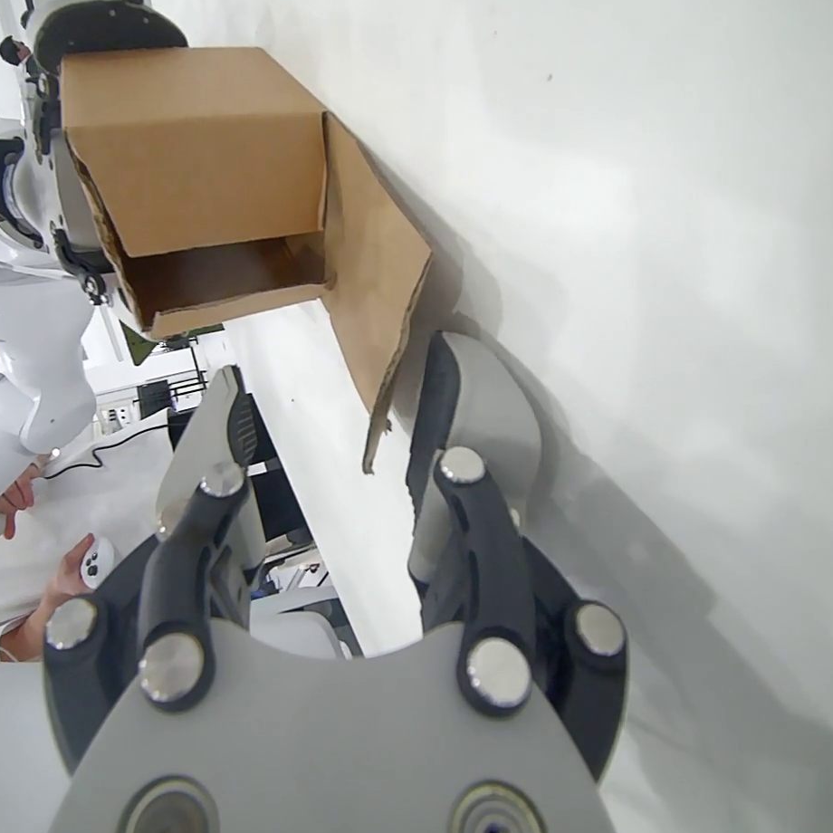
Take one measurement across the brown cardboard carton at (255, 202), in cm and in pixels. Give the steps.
True size ~ 9.5 cm
Opposite edges: (174, 334), (318, 102)
Apparent size = sqrt((318 - 174)**2 + (334 - 102)**2) = 273 px
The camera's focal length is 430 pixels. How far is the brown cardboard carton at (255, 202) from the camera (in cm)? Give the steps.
Distance = focal length * true size / apparent size = 430 * 9.5 / 273 = 15.0 cm
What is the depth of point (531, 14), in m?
0.06
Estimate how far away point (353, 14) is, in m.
0.11
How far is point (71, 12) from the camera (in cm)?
14.5
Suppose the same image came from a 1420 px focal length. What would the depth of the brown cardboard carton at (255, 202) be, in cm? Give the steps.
Distance = focal length * true size / apparent size = 1420 * 9.5 / 273 = 49.4 cm
